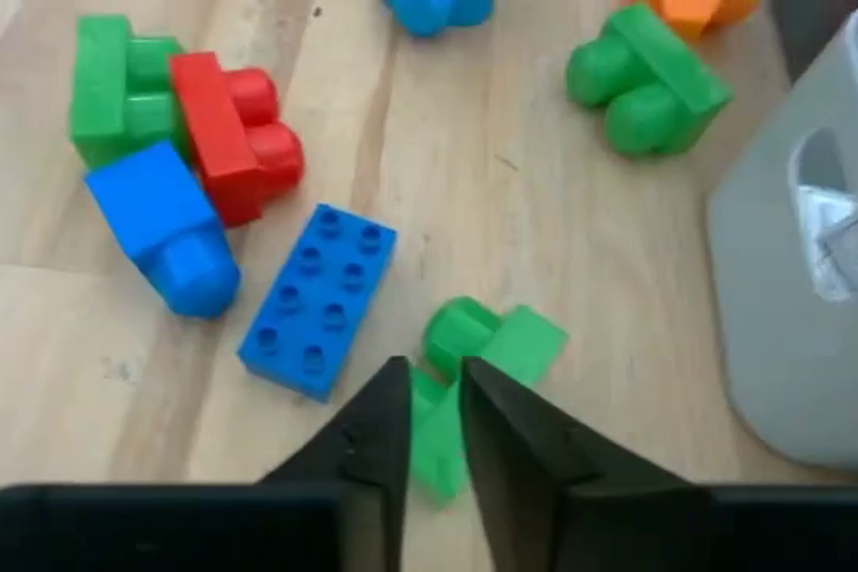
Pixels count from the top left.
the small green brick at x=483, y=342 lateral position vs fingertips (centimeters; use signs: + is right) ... +2.0
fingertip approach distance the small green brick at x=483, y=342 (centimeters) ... 4.6
